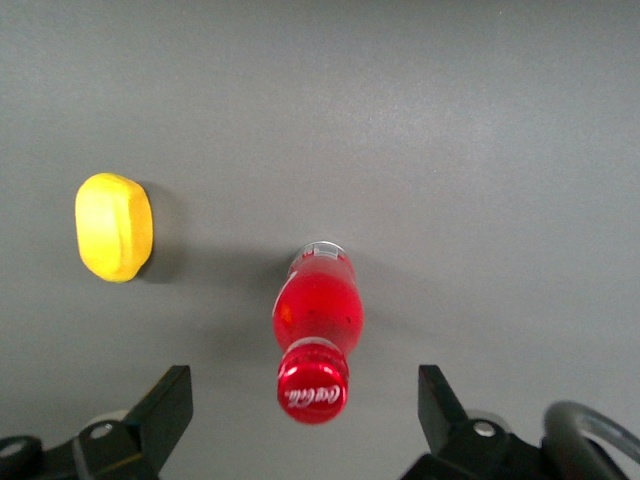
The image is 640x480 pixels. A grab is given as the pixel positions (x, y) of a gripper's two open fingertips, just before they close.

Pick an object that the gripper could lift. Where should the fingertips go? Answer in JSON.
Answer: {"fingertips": [[256, 352], [371, 356]]}

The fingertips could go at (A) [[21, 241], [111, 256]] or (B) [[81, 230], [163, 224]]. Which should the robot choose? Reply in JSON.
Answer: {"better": "B", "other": "finger_hits_object"}

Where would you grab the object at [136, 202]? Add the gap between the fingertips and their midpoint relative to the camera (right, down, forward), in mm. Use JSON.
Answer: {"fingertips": [[72, 233], [172, 220]], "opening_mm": 79, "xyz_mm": [-155, -10, 294]}

